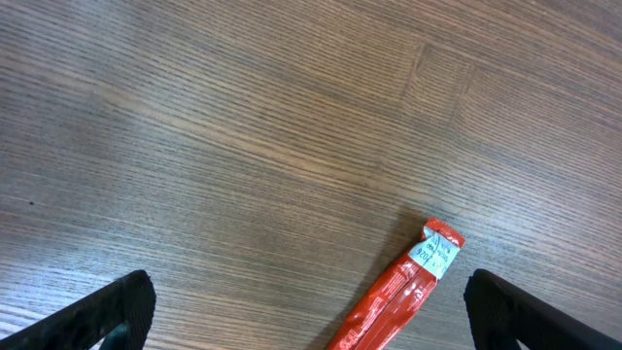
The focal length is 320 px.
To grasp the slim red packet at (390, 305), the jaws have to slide right.
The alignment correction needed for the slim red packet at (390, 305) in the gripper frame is 5 cm to the right and 9 cm down.
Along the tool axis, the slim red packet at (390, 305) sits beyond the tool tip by 7 cm.
